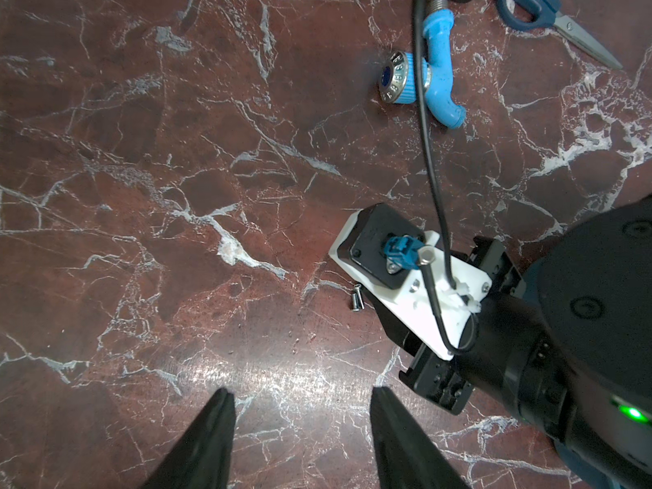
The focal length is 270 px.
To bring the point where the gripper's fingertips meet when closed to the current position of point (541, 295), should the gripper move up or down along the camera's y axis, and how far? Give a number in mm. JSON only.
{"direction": "up", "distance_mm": 36}

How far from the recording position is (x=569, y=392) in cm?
12.7

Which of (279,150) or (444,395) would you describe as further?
(279,150)

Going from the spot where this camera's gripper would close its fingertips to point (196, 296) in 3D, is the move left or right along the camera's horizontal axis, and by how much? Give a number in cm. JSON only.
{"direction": "left", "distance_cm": 10.8}

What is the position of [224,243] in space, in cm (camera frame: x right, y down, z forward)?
(-9.2, -0.1, 24.1)

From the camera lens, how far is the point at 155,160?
22.8 cm

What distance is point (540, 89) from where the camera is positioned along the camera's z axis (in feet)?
1.044

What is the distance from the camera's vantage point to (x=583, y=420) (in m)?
0.122

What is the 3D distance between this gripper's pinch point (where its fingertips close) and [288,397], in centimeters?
18.2

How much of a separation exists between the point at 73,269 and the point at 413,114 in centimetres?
33.9

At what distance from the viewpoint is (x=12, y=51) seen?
20.2 cm

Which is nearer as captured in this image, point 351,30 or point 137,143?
point 137,143

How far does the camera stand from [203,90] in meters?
0.237

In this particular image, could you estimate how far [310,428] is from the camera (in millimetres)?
258

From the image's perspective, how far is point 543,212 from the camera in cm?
31.9

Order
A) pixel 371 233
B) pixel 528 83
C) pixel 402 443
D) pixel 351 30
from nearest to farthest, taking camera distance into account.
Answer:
pixel 402 443, pixel 371 233, pixel 351 30, pixel 528 83

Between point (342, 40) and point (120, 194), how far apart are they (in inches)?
9.63

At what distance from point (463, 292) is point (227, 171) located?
20.4cm

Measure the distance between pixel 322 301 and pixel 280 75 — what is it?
0.202 metres

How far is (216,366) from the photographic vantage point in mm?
239

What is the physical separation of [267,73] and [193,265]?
0.587 ft

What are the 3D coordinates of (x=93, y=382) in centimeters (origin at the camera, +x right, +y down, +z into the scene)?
(-19.8, 10.9, 21.5)

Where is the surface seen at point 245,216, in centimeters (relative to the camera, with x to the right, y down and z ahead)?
(-7.5, -2.4, 24.5)

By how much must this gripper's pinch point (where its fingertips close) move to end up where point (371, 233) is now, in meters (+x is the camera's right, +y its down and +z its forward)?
(0.029, -0.055, 0.038)

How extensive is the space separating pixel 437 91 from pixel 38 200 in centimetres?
35.9

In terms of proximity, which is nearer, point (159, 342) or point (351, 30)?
point (159, 342)

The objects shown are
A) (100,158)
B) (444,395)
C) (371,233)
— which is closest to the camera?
(371,233)
